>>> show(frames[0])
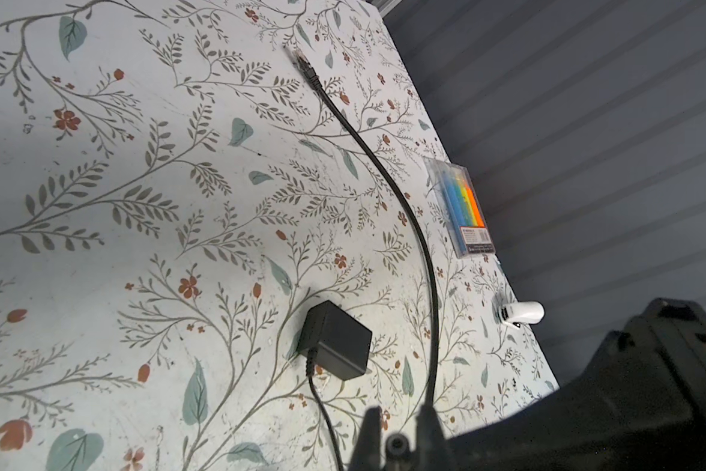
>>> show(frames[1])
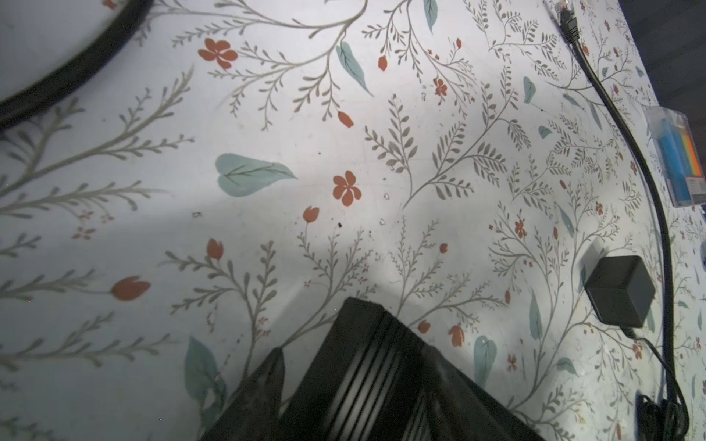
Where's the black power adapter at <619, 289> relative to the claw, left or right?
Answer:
right
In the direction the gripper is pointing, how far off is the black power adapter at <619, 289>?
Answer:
0.085 m
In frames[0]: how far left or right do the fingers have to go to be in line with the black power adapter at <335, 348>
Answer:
0.042 m to the left
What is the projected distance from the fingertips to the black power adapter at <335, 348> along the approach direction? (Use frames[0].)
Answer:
0.152 m
